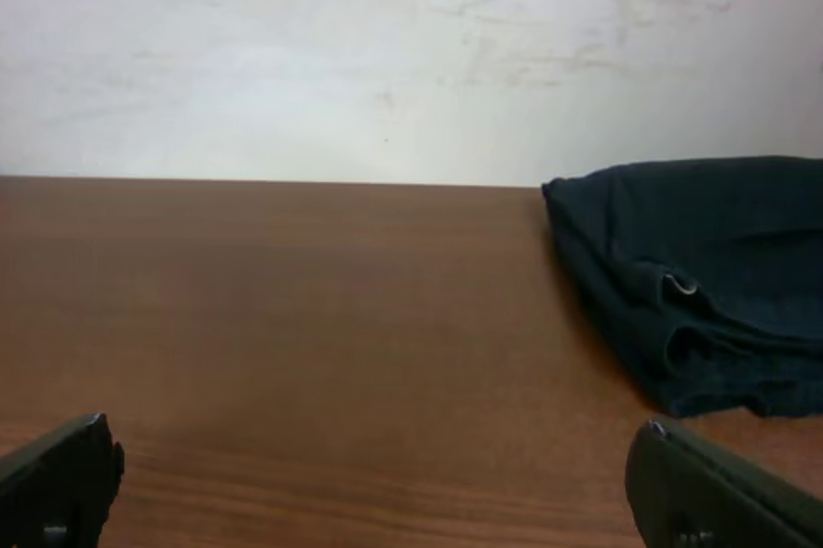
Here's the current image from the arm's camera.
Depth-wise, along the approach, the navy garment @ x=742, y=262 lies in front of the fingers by 11.0 in.
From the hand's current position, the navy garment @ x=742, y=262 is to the right.
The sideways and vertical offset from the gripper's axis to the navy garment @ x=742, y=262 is 10.3 in right and 4.2 in down.
